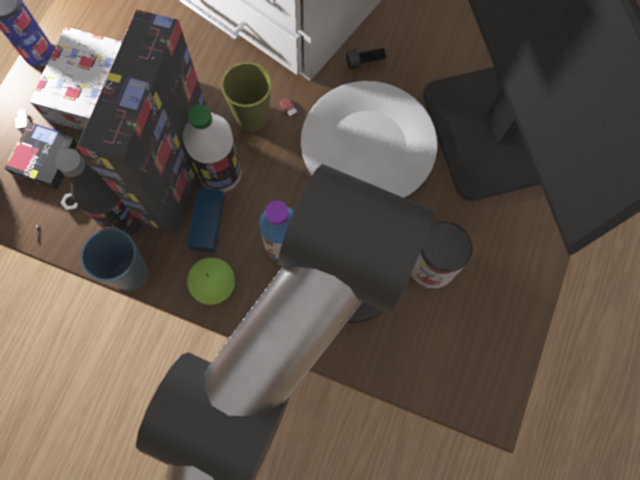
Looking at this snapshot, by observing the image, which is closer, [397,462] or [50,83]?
[50,83]

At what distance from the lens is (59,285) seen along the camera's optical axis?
160.8cm

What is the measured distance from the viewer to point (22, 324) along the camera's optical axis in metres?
1.578

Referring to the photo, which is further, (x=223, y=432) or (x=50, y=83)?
(x=50, y=83)

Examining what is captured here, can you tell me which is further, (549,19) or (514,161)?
(514,161)

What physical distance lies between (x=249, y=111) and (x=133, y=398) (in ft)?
2.966

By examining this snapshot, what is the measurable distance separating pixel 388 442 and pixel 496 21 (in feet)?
3.351

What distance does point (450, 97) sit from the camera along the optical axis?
1035 mm

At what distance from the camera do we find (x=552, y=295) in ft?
3.121

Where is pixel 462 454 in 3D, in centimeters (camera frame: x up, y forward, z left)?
(-52.0, 150.6, -34.6)

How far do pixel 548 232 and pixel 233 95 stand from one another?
0.544 metres

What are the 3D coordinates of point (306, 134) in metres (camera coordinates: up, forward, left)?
(0.170, 1.002, 0.022)

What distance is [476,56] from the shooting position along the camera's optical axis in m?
1.070

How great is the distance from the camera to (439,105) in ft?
3.380

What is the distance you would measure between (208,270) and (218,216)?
99 mm

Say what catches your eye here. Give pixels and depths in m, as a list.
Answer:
- monitor (554,108): 0.790 m
- cup (114,259): 0.932 m

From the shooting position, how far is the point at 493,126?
101.5 centimetres

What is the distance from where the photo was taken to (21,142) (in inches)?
38.61
